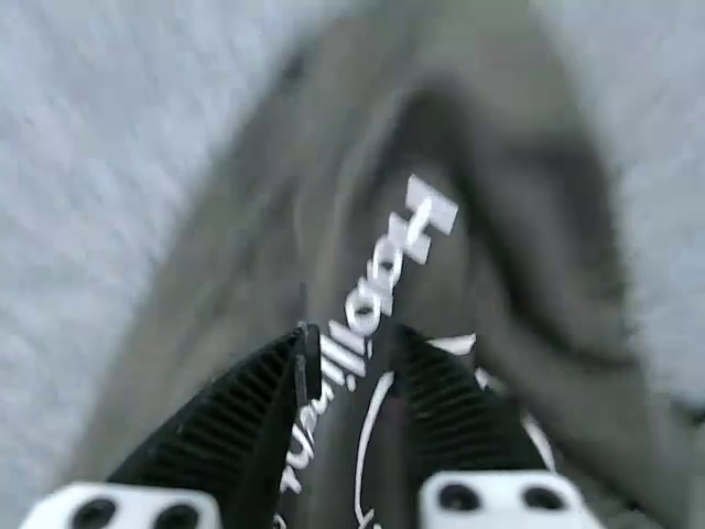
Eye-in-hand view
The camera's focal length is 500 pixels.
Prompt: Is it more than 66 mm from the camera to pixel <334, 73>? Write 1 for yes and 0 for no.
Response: 1

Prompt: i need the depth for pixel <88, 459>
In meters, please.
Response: Around 0.163 m.

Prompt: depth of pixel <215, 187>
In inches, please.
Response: Around 6.0 in.

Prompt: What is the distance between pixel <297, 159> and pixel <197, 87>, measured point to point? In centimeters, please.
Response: Around 3.6 cm.

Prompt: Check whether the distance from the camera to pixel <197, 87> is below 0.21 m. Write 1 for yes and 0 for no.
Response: 1

